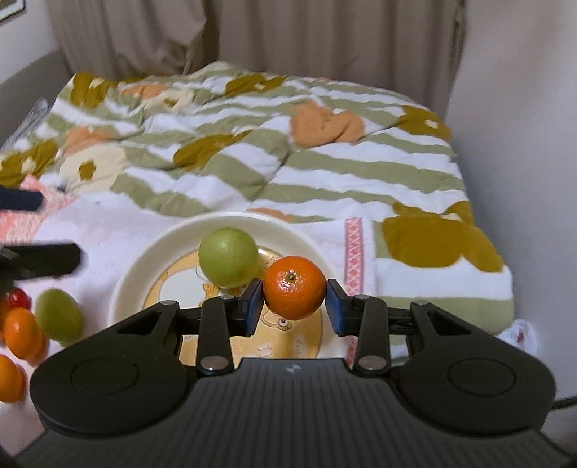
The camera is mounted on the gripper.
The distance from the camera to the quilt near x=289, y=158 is 68cm.
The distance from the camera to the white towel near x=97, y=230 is 29cm.
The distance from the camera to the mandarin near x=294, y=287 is 13cm.
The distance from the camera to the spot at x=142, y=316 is 8cm.
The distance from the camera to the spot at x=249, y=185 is 58cm.
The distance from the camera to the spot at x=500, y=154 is 61cm.
